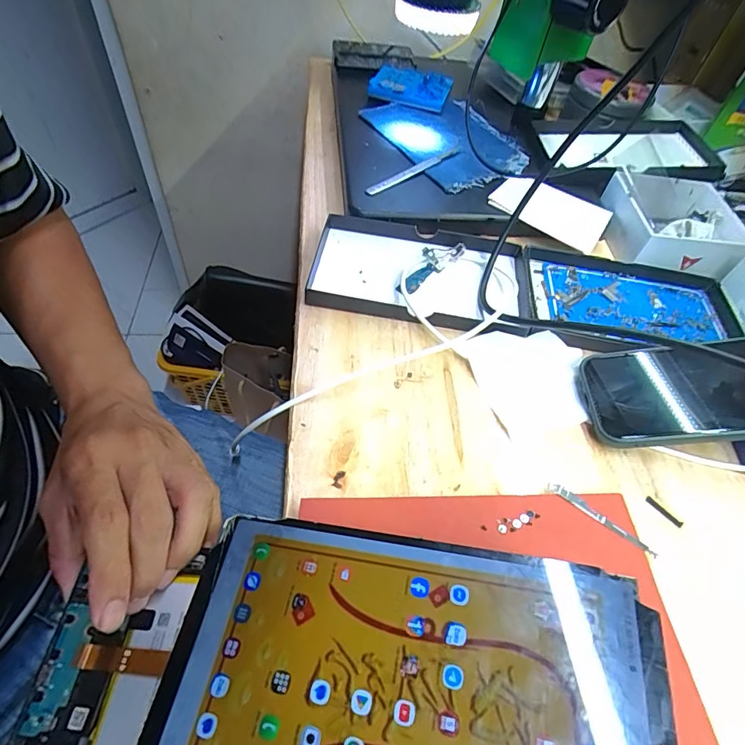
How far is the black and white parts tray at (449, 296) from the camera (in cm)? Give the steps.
Edges: (314, 257), (519, 292)
True size ≈ 17.5 cm
Size in the image = √((519 - 314)² + (292 - 257)²) = 208 px
Focal length ≈ 450 px
Distance = focal length · true size / size in the image = 450 · 17.5 / 208 = 37.9 cm
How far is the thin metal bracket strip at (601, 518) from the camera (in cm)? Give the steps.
Edges: (551, 486), (656, 554)
True size ≈ 7.4 cm
Size in the image = √((656 - 551)² + (554 - 486)²) = 125 px
Distance = focal length · true size / size in the image = 450 · 7.4 / 125 = 26.6 cm
